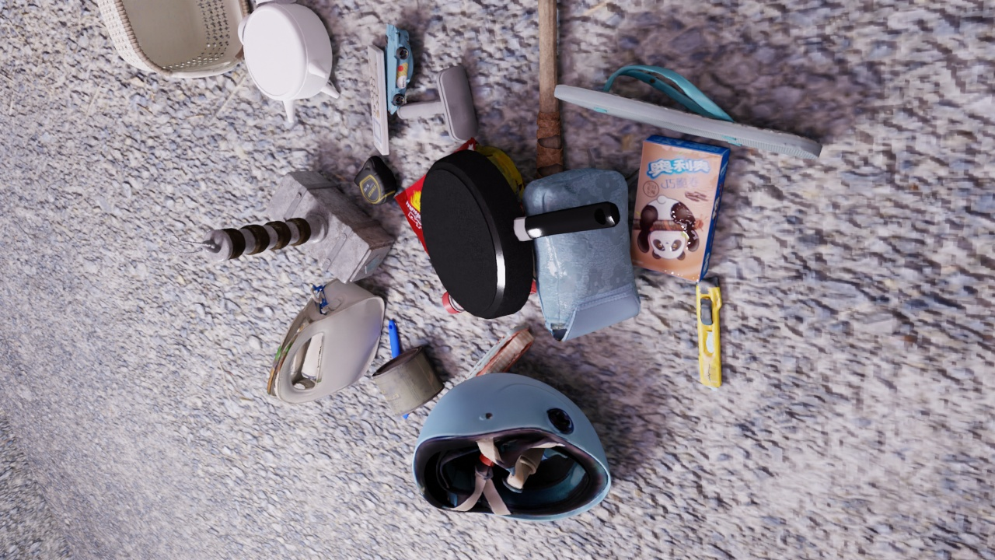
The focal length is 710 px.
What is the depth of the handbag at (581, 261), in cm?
81.4
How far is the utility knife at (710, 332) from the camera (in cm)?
84.6
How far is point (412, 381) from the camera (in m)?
1.069
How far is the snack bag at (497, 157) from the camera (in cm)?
95.4
